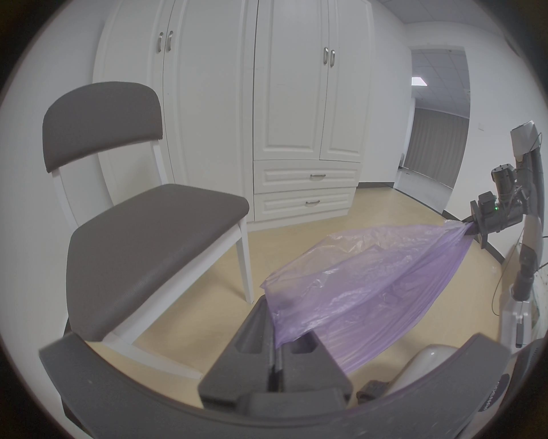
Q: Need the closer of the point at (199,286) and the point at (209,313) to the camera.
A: point at (209,313)
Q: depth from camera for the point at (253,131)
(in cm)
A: 63.6
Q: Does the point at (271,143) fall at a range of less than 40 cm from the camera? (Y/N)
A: N
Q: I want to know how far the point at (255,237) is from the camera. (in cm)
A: 90.9
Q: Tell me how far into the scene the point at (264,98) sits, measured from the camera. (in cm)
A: 56.2
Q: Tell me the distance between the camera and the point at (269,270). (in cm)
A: 69.9
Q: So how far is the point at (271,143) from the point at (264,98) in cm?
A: 22.2
